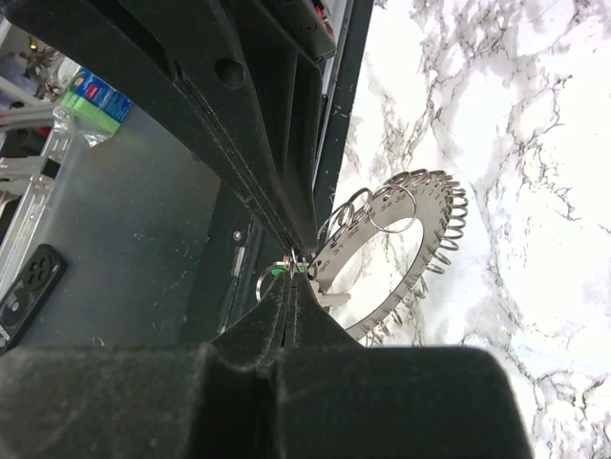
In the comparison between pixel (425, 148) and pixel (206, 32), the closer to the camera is pixel (206, 32).
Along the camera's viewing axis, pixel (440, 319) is thirteen inches out.
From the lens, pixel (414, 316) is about fourteen inches away.
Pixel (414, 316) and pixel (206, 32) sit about twelve inches from each other.
